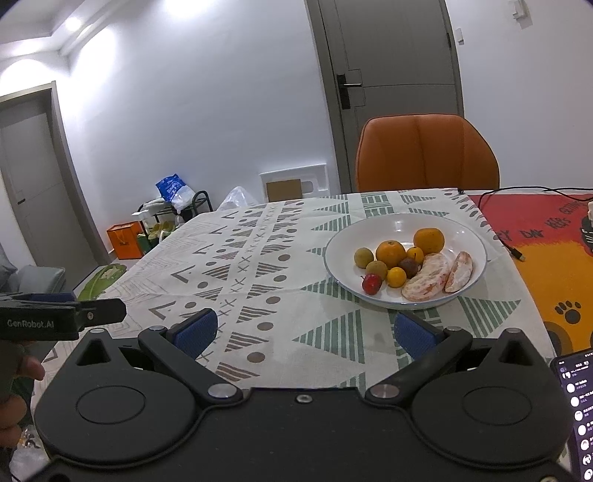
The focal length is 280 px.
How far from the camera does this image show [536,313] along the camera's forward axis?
0.212 metres

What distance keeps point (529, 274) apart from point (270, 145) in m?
1.754

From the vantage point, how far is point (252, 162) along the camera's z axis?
1.865 metres

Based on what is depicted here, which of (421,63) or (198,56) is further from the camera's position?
(198,56)

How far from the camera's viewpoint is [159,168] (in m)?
1.991

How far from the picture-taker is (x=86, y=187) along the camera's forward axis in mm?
2091

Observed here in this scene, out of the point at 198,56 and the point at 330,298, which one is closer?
the point at 330,298

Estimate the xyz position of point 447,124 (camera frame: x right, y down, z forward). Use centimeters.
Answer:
(46.9, -39.7, 75.8)

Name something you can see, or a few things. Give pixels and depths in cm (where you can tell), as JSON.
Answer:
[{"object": "orange chair", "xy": [426, 152], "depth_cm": 79.7}, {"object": "phone", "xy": [576, 412]}, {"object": "small red fruit", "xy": [371, 284], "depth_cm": 30.4}, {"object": "black cable", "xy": [504, 241]}, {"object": "white bowl", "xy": [467, 237], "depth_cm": 32.6}]

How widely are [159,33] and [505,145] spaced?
241.1cm

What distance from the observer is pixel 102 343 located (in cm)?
6.7

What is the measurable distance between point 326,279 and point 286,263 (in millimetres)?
79

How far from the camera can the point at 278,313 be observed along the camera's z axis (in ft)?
1.063

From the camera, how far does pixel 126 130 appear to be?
73.10 inches

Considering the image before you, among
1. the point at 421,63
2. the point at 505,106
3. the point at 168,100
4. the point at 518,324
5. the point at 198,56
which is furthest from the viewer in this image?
the point at 168,100

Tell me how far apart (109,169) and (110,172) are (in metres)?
0.026

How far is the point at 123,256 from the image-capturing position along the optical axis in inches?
92.78

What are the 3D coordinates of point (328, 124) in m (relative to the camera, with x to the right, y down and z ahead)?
(0.157, -0.775, 1.655)
